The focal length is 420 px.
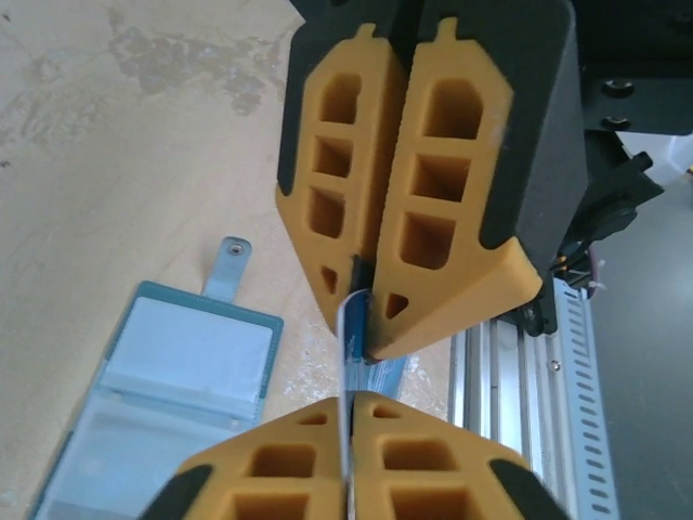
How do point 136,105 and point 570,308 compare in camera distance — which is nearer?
point 136,105

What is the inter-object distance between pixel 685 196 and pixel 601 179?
1.467 feet

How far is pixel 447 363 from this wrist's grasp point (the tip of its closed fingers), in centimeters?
27.9

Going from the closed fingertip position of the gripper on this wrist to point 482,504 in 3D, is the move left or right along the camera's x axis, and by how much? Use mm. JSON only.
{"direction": "right", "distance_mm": 17}

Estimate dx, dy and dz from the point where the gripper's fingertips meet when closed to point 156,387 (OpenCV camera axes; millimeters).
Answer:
(-117, 47, 169)

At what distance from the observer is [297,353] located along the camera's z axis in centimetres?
31.2

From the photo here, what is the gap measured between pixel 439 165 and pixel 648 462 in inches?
17.23

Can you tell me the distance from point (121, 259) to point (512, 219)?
0.976 feet

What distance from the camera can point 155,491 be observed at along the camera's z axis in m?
0.237

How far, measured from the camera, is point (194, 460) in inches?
2.56

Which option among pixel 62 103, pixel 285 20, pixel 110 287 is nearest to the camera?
pixel 110 287

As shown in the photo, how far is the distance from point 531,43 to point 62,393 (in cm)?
29.3

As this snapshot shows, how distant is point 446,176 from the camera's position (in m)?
0.080

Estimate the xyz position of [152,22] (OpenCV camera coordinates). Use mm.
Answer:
(-194, -240, 427)

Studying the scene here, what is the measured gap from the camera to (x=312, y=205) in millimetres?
95

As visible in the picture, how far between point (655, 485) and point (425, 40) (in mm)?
452

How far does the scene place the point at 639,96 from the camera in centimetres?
9.6

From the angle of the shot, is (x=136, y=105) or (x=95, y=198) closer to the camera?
(x=95, y=198)

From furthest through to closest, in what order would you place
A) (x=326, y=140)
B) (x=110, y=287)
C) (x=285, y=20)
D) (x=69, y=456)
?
(x=285, y=20) → (x=110, y=287) → (x=69, y=456) → (x=326, y=140)

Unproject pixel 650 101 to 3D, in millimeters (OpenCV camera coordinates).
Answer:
(71, -36, 96)

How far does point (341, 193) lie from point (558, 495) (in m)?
0.355

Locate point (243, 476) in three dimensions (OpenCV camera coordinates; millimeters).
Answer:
(-14, 32, 61)

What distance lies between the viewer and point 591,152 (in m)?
0.327

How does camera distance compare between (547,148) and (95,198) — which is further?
(95,198)

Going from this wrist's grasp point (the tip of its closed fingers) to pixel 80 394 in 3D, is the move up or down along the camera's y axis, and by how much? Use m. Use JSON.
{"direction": "down", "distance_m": 0.049}

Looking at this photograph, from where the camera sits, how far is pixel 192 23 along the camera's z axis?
1.465 feet

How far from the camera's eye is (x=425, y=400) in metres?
0.329
